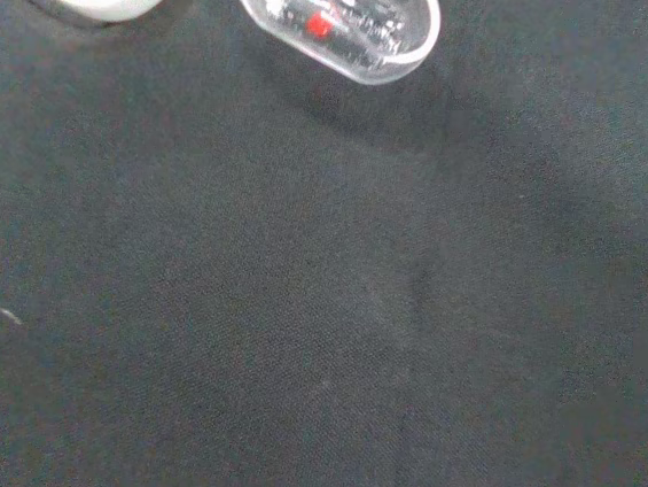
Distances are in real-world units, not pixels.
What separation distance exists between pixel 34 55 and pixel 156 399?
0.329ft

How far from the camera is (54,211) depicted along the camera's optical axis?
7.15 inches

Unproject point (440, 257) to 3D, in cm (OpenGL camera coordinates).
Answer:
(3.3, -0.4, -19.5)

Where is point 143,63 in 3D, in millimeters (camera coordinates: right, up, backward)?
(-51, 51, -200)

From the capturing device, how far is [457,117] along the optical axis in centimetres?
21.2

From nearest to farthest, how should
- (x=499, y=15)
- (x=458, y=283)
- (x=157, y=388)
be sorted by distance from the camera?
(x=157, y=388) < (x=458, y=283) < (x=499, y=15)

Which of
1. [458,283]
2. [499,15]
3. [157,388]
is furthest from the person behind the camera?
[499,15]

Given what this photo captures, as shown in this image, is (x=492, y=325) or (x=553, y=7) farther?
(x=553, y=7)

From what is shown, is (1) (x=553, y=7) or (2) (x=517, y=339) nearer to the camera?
(2) (x=517, y=339)

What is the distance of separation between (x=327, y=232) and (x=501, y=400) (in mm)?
64

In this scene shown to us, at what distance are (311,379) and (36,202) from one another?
83mm

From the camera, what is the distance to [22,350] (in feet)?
0.555

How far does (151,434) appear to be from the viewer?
16.7 cm

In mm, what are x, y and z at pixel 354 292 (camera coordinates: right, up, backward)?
(8, -13, -187)

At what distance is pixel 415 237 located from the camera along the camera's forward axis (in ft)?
0.642

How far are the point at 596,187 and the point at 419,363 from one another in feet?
0.264

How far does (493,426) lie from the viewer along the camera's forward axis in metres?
0.181

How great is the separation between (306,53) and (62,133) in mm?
73

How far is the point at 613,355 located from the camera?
0.635 ft

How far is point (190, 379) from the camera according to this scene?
17.3cm

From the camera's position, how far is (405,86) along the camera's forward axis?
8.38 inches

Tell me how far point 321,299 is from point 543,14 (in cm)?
12.6

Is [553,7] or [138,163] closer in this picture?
[138,163]
